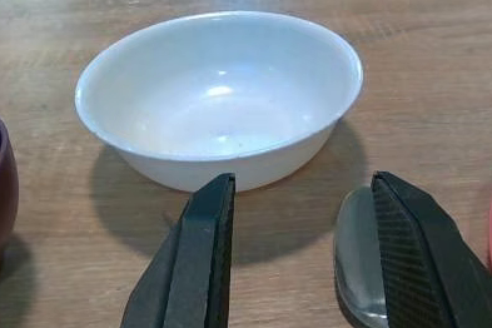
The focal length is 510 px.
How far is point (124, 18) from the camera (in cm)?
47.3
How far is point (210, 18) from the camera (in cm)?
34.1
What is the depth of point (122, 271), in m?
0.237
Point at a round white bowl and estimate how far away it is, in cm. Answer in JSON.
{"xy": [220, 94], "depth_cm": 33.6}
